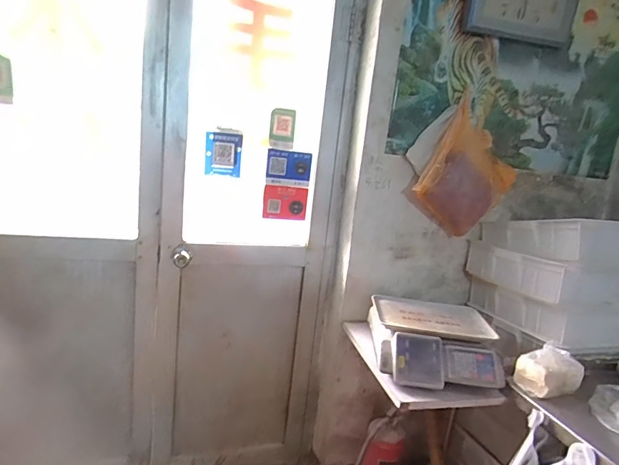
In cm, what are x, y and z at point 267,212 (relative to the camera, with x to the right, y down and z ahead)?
(-14.6, -6.9, 142.5)

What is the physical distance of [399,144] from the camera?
1.398 metres

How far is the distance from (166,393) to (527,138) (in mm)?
1723

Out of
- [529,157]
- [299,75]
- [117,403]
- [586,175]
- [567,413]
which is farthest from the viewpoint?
[586,175]

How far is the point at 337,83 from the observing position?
136.8 centimetres

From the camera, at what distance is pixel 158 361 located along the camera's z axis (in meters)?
1.464

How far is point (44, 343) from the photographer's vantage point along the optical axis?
1.331 metres

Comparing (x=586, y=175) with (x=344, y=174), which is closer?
(x=344, y=174)

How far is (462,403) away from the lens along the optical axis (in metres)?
1.093

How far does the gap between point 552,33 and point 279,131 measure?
1129mm

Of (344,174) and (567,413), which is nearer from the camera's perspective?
(567,413)

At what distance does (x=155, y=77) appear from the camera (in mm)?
1181

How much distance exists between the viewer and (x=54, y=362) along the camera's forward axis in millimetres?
1359

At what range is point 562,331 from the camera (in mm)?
1274

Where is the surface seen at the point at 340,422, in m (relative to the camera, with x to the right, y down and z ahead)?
(0.123, 0.752, 1.619)

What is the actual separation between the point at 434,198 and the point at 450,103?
34.7 centimetres

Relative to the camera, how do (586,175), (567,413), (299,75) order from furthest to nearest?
(586,175), (299,75), (567,413)

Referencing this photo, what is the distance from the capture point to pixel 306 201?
1.468 m

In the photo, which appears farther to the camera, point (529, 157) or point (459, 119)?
point (529, 157)

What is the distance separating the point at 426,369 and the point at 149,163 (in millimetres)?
1001

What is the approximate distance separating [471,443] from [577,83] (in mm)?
1536

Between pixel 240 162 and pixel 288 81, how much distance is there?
30.3 cm

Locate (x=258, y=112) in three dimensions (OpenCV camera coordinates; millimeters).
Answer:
(-171, -401, 1367)
